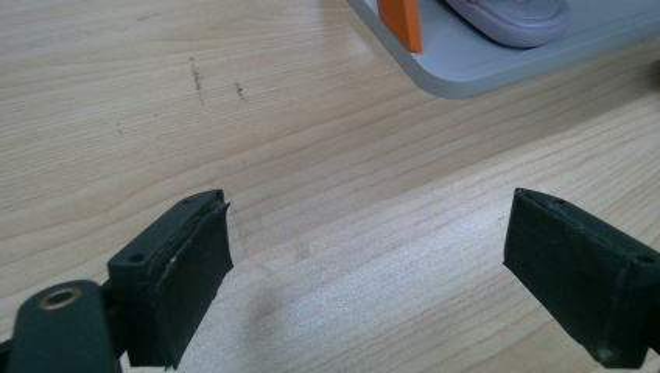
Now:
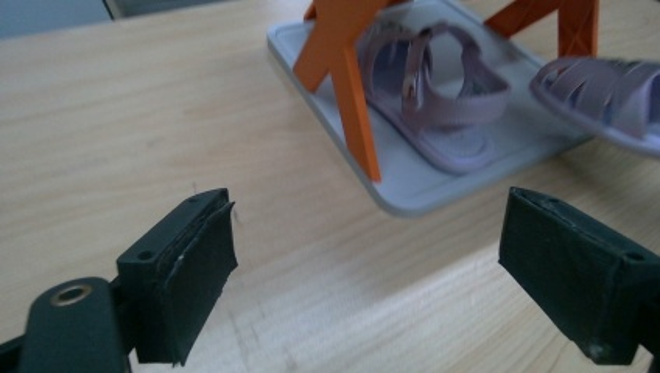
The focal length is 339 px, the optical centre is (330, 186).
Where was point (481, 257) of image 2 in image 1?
[553, 143]
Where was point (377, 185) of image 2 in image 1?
[417, 56]
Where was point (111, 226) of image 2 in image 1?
[91, 97]
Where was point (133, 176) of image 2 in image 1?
[121, 49]
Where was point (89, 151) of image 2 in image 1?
[72, 24]
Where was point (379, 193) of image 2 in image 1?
[419, 64]
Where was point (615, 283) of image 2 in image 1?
on the gripper
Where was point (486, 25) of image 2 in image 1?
out of view
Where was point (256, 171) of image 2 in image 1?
[266, 46]
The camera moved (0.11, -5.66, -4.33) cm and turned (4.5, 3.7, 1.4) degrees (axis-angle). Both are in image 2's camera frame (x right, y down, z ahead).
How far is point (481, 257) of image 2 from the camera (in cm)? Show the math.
Same point in image 1: (553, 143)
Lens distortion: small
Corrected for the turn = (553, 143) rotated by (-4.5, -3.7, -1.4) degrees = (521, 166)
Shift in y = 166 - 257 = -91 px
Pixels from centre = 166 - 186 = -20 px
Depth = (focal length * move down - pixels from centre * move ahead) / shift = (339 * (-5.66) - (-20) * (-4.33)) / (-91) = (-1918.74 - 86.6) / (-91) = -2005.34 / (-91) = 22.0 cm
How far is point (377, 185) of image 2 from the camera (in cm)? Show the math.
Same point in image 1: (417, 56)
Lens distortion: small
Corrected for the turn = (417, 56) rotated by (-4.5, -3.7, -1.4) degrees = (389, 86)
Shift in y = 86 - 185 = -99 px
Pixels from centre = 86 - 186 = -100 px
Depth = (focal length * move down - pixels from centre * move ahead) / shift = (339 * (-5.66) - (-100) * (-4.33)) / (-99) = (-1918.74 - 433) / (-99) = -2351.74 / (-99) = 23.8 cm
